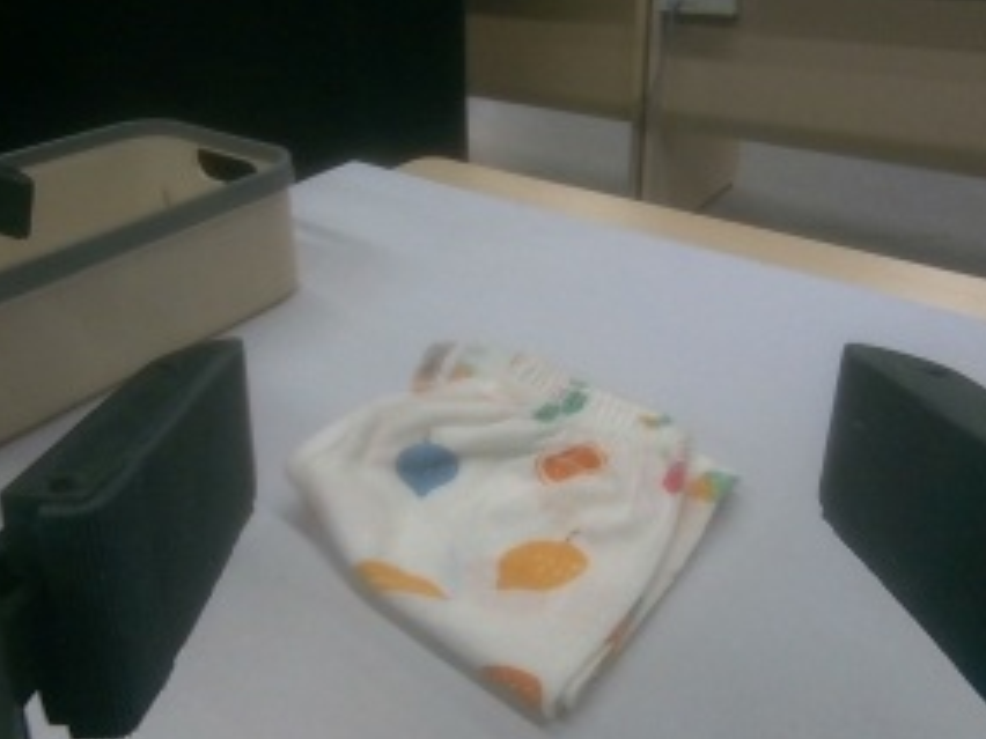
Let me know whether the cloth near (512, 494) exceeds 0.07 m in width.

Yes

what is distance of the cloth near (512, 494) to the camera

316 mm

